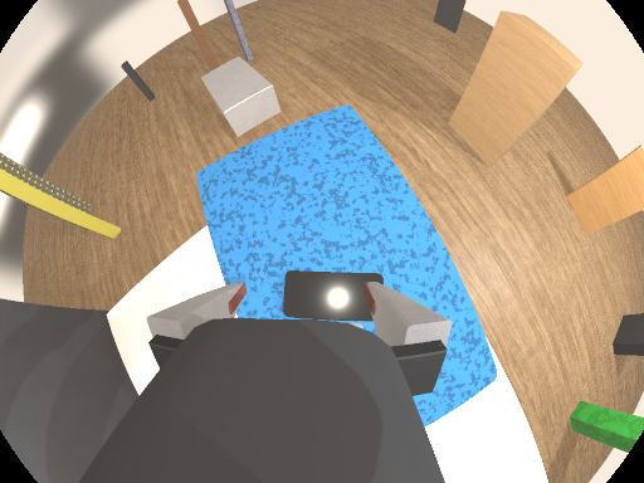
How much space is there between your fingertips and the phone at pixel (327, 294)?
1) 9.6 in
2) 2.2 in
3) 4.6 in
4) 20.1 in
1
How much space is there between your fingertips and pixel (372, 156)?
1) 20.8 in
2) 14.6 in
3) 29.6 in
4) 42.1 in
2
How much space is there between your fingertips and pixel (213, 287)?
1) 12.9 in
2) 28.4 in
1
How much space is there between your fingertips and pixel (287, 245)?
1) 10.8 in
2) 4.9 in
1
